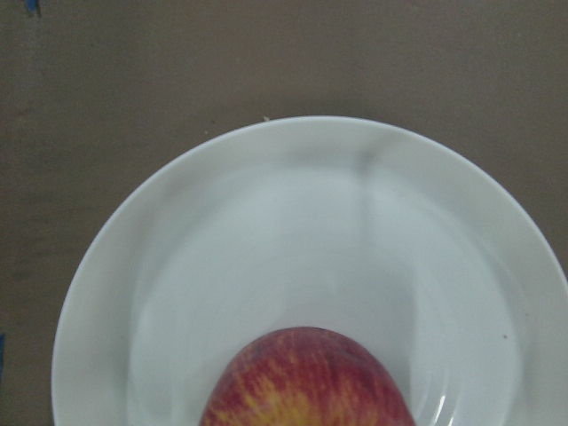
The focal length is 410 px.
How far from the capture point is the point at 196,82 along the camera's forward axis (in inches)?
6.41

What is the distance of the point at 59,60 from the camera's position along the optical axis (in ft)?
0.53

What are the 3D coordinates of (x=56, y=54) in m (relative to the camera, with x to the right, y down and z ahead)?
(-0.090, -0.064, 0.162)

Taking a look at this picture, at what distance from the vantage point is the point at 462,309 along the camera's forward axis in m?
0.15

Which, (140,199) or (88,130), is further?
(88,130)

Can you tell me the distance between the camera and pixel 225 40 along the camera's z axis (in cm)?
16.3

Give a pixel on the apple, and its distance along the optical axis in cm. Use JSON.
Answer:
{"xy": [307, 382], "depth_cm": 10.8}

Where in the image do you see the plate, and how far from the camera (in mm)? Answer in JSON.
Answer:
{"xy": [266, 231], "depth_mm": 156}

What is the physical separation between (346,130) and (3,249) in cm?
14.0

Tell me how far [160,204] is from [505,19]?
0.503 ft

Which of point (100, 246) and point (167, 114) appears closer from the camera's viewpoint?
point (100, 246)

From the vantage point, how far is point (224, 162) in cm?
14.7

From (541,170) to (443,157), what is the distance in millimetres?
50

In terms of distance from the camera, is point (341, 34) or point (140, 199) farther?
point (341, 34)

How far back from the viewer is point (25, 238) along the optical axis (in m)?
0.16

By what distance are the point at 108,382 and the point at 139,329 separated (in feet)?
0.07

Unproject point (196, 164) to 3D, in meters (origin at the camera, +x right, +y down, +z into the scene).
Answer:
(-0.031, -0.018, 0.144)

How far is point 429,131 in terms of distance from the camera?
164 mm

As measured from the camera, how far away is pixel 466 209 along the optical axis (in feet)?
0.49
